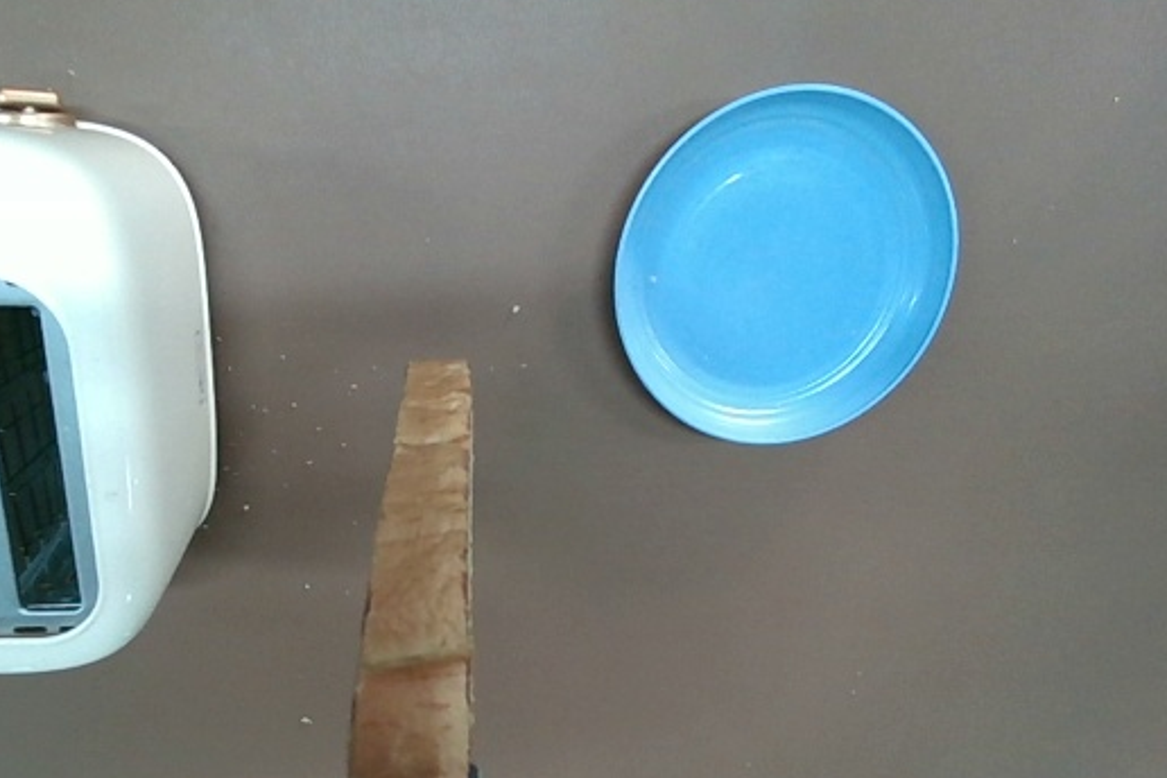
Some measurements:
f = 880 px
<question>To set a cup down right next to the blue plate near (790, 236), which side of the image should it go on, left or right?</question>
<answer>Right.</answer>
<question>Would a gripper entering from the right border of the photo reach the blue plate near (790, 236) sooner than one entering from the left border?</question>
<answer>Yes.</answer>
